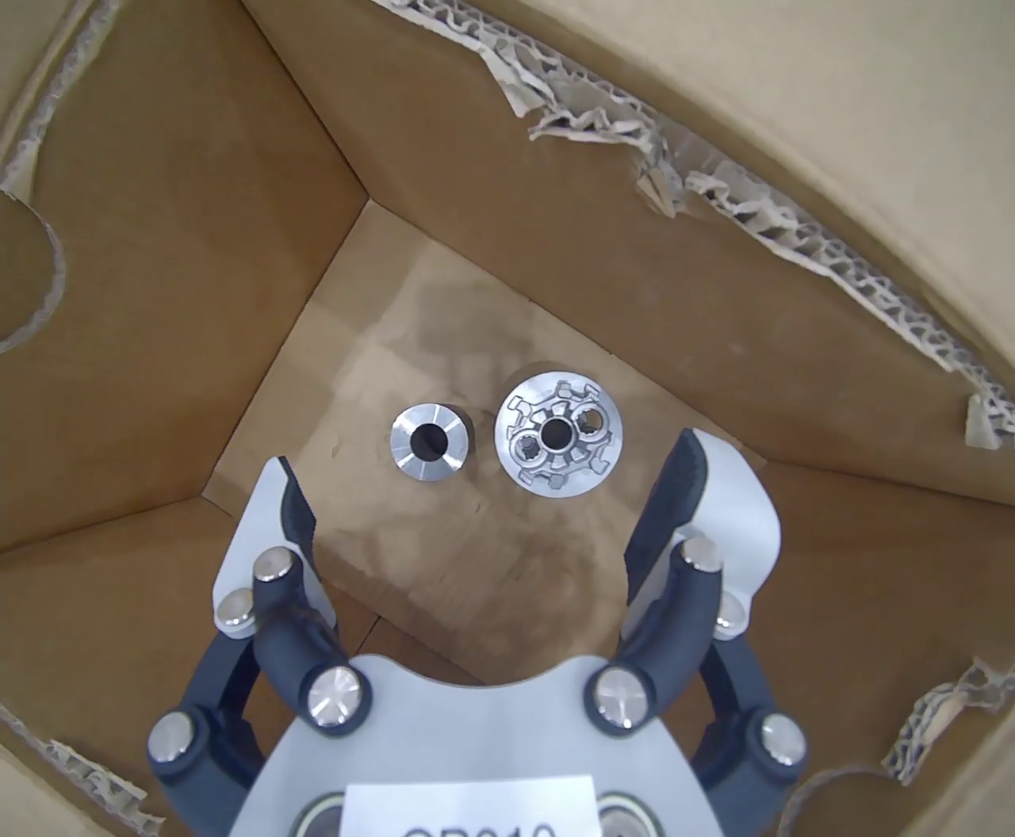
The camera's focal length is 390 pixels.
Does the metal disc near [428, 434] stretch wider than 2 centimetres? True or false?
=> true
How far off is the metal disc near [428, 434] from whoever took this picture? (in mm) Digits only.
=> 186
